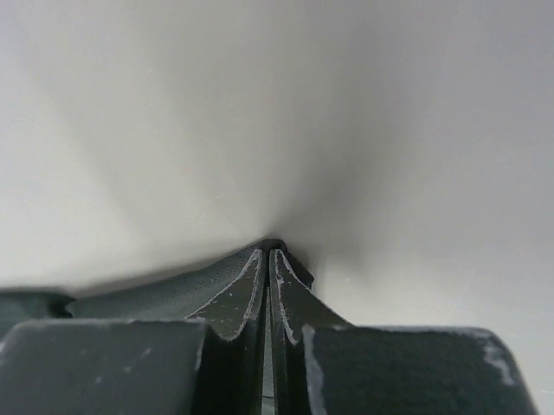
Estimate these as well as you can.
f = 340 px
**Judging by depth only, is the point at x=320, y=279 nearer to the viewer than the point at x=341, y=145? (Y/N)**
N

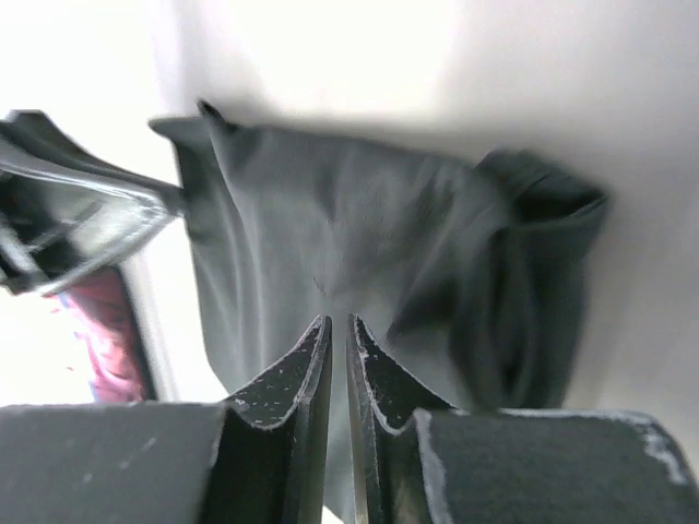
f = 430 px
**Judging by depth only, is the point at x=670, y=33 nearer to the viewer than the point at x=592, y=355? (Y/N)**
Y

